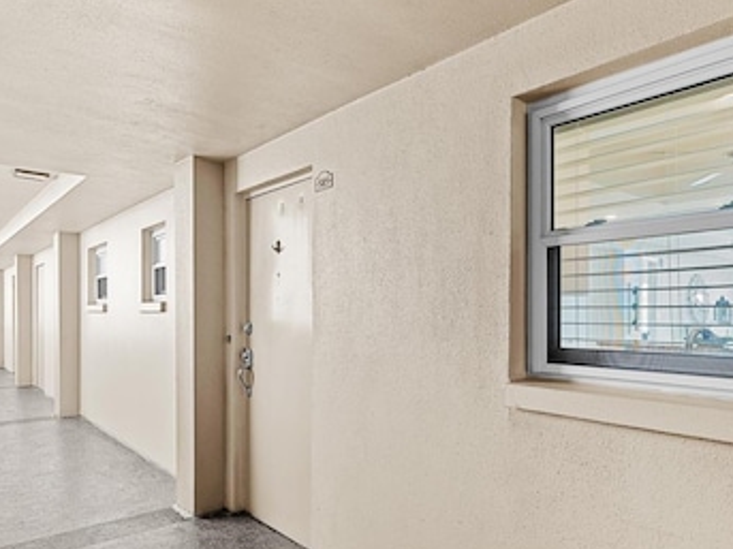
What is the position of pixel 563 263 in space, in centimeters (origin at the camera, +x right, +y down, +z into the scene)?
(69, -4, 221)

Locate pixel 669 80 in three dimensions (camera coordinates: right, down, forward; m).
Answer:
(0.88, -0.56, 1.83)

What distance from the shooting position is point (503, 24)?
219 cm

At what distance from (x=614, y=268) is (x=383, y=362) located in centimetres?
116

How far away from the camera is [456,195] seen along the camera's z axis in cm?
245

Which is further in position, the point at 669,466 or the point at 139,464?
the point at 139,464

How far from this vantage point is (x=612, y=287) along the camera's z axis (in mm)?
2020

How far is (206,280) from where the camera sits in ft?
14.1

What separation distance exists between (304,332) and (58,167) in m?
2.14

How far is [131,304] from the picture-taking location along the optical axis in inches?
251

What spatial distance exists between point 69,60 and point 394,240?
53.8 inches

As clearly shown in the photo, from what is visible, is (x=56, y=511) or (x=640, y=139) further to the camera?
(x=56, y=511)

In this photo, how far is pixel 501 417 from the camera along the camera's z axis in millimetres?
2213

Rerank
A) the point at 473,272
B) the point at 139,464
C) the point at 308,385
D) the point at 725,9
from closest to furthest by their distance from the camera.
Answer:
1. the point at 725,9
2. the point at 473,272
3. the point at 308,385
4. the point at 139,464

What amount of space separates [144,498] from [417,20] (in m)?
3.80

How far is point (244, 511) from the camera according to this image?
13.9 ft

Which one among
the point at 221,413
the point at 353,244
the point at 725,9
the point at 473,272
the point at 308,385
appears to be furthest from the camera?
the point at 221,413

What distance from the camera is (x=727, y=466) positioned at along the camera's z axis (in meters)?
1.52

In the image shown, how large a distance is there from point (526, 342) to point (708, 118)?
0.93 m

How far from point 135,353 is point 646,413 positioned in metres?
5.39

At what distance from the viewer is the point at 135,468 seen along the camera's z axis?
5548 millimetres

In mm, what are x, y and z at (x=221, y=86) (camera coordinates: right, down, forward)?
(-586, -780, 2933)

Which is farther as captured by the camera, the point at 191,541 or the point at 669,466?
the point at 191,541
